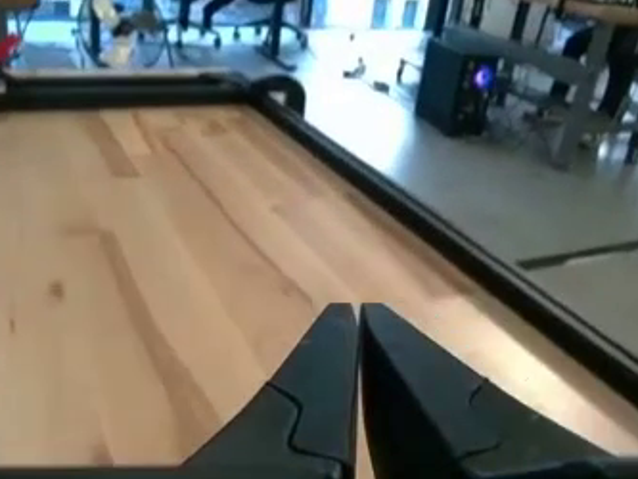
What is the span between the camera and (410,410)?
7.4 centimetres

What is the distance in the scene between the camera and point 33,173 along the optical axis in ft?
1.74

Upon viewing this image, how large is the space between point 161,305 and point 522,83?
12.050 feet

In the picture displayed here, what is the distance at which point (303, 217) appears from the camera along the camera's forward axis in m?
0.52

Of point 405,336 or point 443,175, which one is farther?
point 443,175

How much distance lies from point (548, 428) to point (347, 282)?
1.215 feet

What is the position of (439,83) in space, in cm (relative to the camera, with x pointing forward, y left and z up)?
(361.0, -69.5, 90.5)

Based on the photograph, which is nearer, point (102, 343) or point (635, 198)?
point (102, 343)

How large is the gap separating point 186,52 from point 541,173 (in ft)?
8.16

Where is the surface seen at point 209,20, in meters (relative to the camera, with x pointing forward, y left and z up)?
(4.459, 0.788, 1.582)

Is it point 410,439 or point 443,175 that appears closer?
point 410,439

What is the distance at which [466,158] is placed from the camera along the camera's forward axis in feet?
10.75

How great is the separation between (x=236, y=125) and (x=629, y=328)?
1.72 metres

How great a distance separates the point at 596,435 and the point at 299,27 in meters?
4.80

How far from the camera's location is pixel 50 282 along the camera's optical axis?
0.39 meters

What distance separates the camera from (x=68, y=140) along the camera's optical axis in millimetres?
609

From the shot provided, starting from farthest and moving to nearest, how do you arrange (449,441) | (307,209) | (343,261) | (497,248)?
(497,248) > (307,209) > (343,261) > (449,441)

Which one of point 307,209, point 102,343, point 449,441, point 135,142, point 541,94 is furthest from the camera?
point 541,94

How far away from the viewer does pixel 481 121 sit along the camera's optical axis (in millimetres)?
3609

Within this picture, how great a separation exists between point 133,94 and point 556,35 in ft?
11.21

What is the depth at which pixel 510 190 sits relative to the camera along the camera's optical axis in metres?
2.96

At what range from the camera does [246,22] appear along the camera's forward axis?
462.8 cm

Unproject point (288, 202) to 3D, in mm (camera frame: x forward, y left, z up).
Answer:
(541, 27, 33)
